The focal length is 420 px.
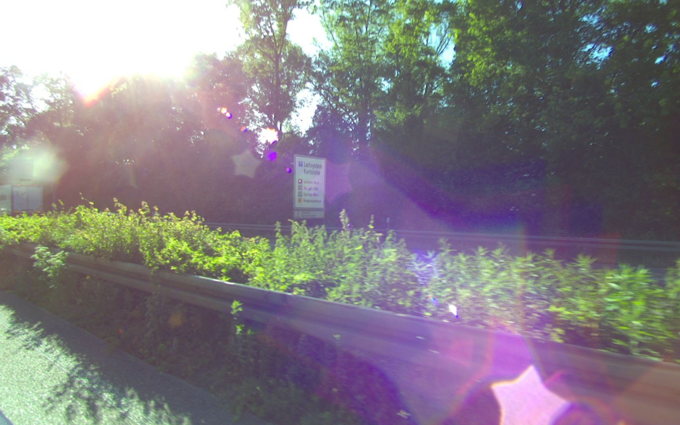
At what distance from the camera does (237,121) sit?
47955 millimetres

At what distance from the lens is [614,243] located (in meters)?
14.1

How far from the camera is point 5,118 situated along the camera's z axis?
5547cm

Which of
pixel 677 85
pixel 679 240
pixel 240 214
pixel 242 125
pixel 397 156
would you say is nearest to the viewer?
pixel 679 240

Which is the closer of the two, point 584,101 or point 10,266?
point 10,266

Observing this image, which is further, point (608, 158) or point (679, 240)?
point (608, 158)

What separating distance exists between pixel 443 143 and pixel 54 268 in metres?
18.4

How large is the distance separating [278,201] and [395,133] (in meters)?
8.95

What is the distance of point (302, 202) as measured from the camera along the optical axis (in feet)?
79.0

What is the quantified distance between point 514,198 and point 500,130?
4.51 meters

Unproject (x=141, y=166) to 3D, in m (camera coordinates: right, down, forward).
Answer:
(-18.58, -4.12, 38.96)

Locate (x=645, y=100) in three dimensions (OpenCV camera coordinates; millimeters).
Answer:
(11915, -4270, 16873)

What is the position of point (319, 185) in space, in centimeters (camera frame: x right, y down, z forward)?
(-124, -155, 2493)

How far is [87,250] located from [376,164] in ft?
63.6

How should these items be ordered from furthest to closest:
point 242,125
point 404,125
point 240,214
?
1. point 242,125
2. point 240,214
3. point 404,125

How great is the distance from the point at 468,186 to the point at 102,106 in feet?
171

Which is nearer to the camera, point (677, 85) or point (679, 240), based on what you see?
point (679, 240)

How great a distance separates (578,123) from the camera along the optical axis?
16.9 m

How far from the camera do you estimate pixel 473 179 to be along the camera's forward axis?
19.7m

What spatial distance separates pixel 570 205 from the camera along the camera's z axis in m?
18.7

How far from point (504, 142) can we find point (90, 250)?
19279 mm

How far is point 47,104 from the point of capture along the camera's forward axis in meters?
61.9

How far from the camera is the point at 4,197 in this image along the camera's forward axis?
41.0 metres
